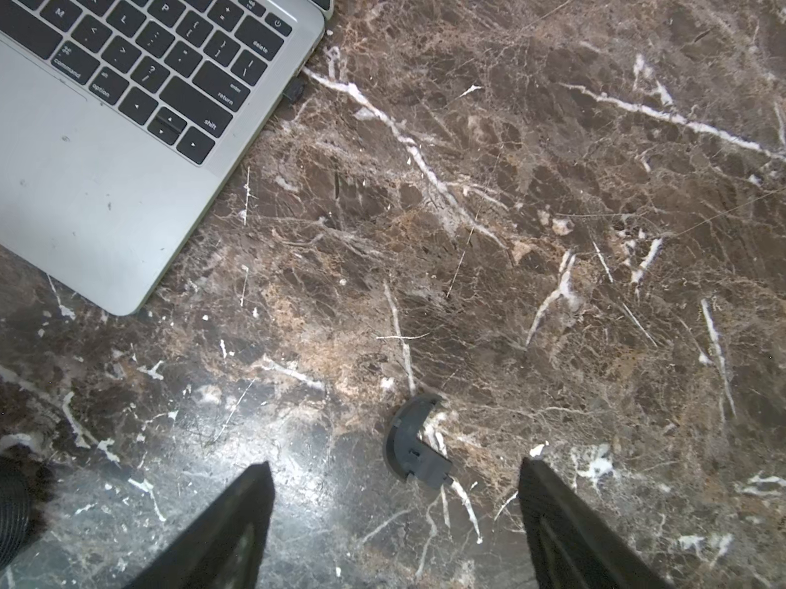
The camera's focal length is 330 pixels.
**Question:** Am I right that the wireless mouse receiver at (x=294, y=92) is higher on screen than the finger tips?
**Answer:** Yes.

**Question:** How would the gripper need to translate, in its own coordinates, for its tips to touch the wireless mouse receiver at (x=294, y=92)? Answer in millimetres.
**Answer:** 65 millimeters to the left, 100 millimeters up, 171 millimeters forward.

